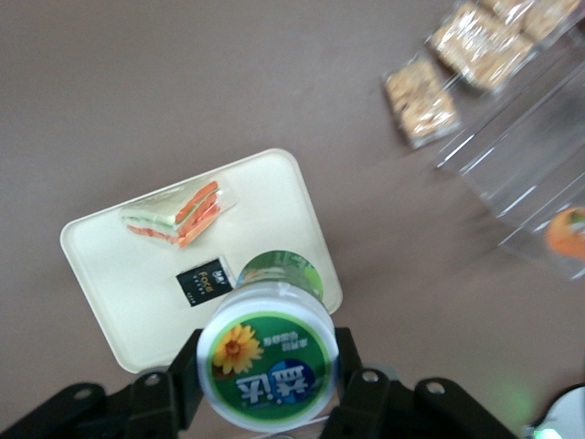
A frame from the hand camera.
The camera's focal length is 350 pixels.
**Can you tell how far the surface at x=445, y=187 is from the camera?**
The camera sees the surface at x=445, y=187 at a depth of 51.6 centimeters.

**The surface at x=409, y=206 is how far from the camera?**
The picture puts the surface at x=409, y=206 at a depth of 52.2 centimeters.

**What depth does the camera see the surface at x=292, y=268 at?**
The surface at x=292, y=268 sits 17.6 centimeters from the camera.

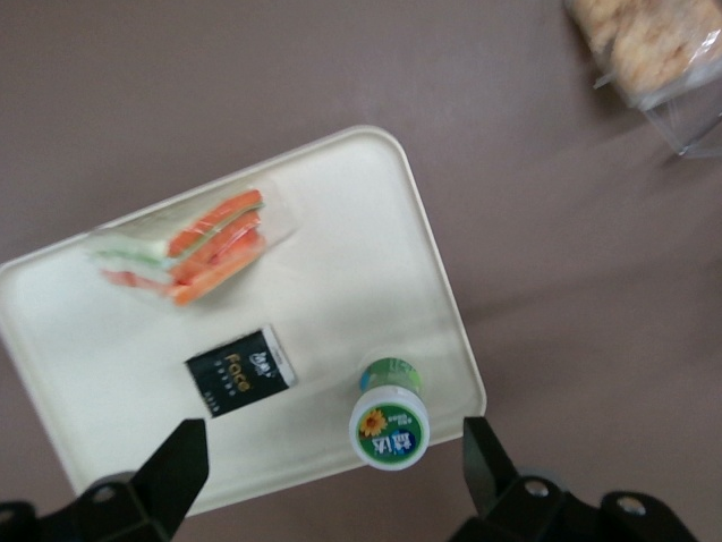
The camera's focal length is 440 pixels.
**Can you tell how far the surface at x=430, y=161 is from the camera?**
The camera sees the surface at x=430, y=161 at a depth of 34.8 centimeters.

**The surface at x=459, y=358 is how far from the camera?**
The picture puts the surface at x=459, y=358 at a depth of 36.6 centimeters.

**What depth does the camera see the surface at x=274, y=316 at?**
The surface at x=274, y=316 sits 37.4 centimeters from the camera.

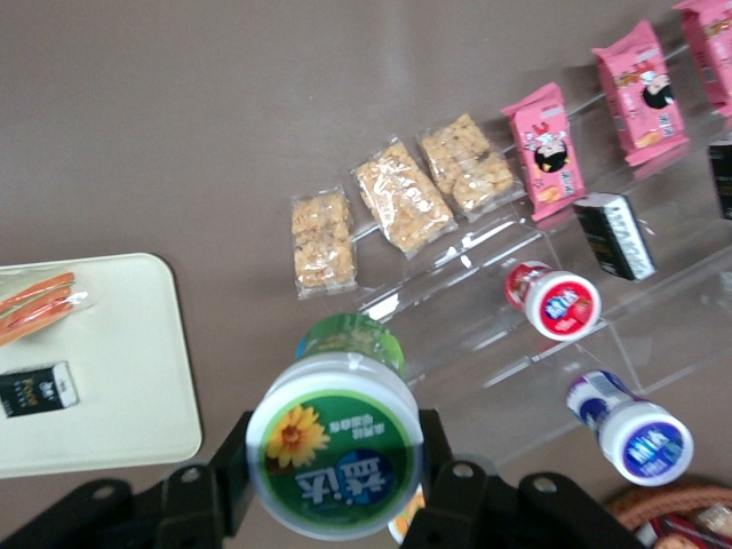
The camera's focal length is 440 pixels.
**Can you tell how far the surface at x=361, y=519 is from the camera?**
The camera sees the surface at x=361, y=519 at a depth of 12.9 centimeters.

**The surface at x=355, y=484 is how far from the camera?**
The picture puts the surface at x=355, y=484 at a depth of 12.8 centimeters.

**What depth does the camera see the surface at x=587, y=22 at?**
The surface at x=587, y=22 sits 46.8 centimeters from the camera.

